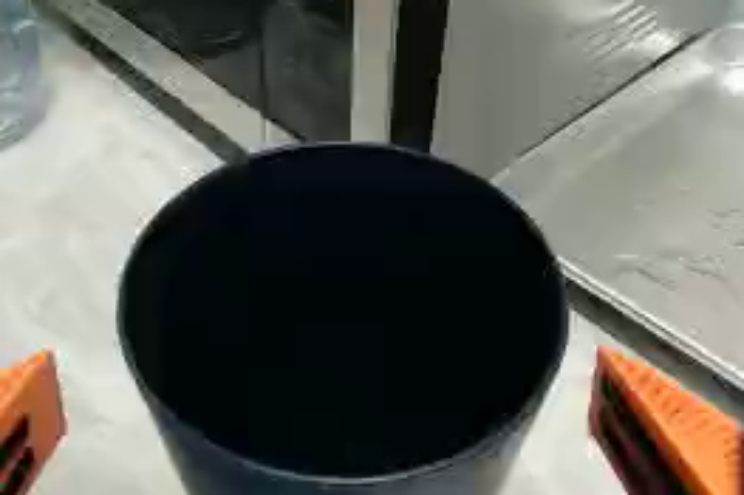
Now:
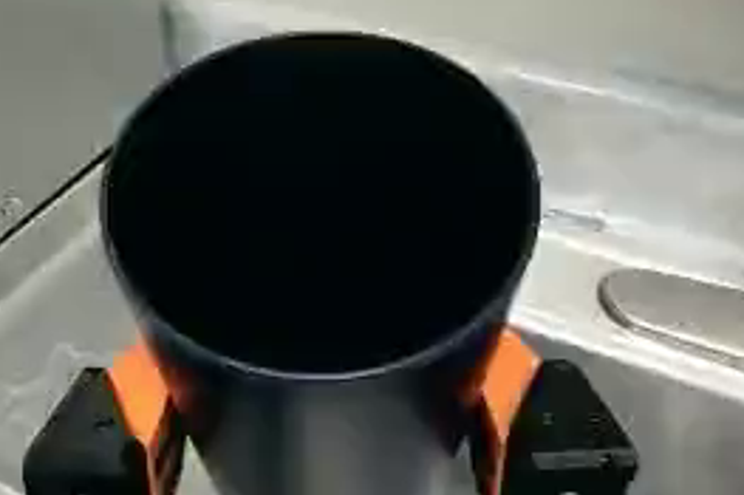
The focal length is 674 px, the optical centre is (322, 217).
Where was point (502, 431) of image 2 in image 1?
on the gripper
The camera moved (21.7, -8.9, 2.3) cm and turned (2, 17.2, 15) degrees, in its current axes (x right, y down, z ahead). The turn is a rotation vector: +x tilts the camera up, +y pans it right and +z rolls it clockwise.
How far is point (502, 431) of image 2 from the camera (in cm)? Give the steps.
Same point in image 1: it moves with the camera, so can't triangulate
Estimated depth ≈ 13.9 cm
